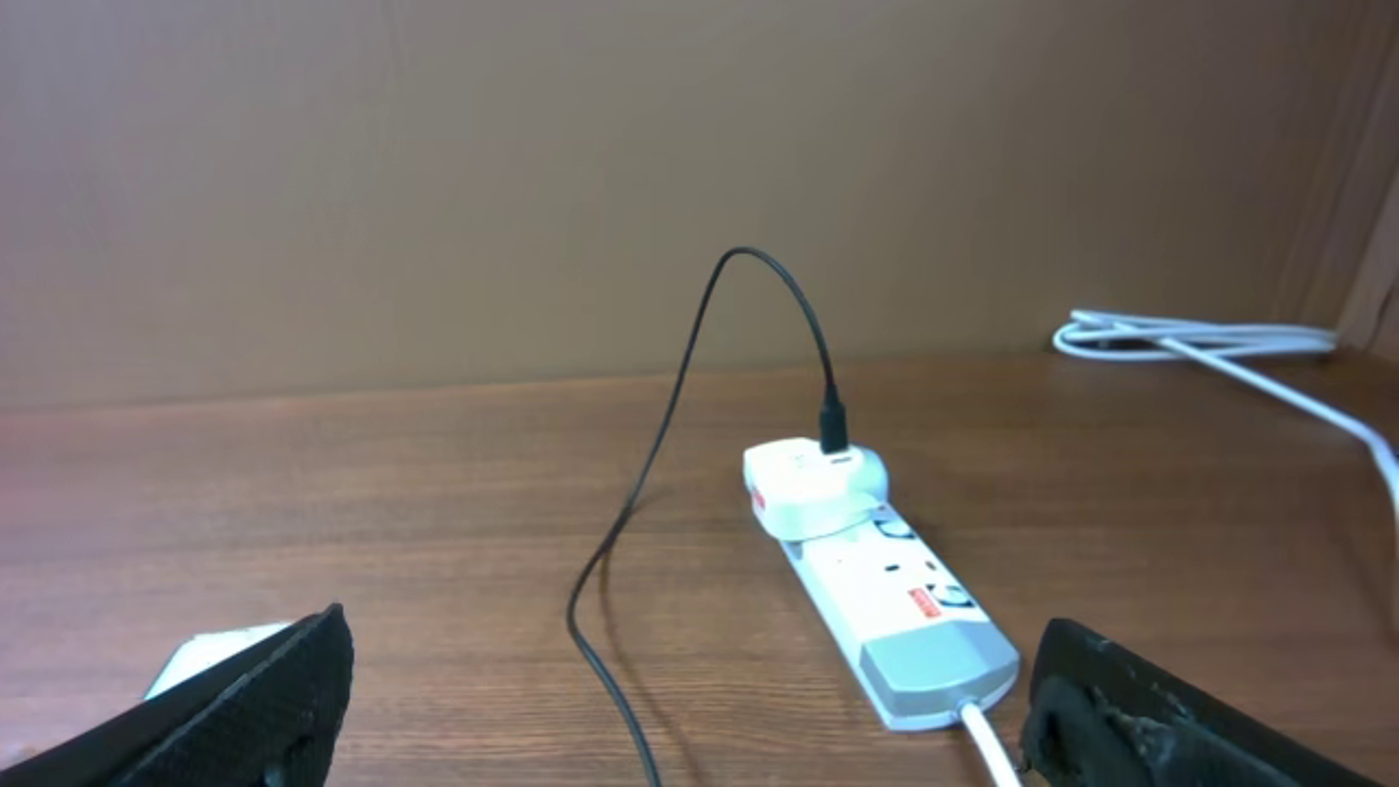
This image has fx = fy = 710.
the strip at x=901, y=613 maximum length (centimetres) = 15.6
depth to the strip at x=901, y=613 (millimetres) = 317
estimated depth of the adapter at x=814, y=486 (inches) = 14.2
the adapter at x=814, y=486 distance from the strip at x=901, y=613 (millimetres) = 74
